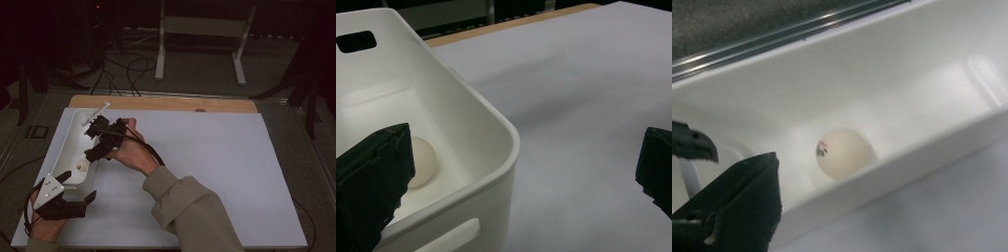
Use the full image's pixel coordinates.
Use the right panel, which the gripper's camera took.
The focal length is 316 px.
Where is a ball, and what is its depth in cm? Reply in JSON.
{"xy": [842, 154], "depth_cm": 26.2}
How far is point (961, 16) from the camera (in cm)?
25.1
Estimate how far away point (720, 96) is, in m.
0.205
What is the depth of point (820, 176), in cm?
26.6
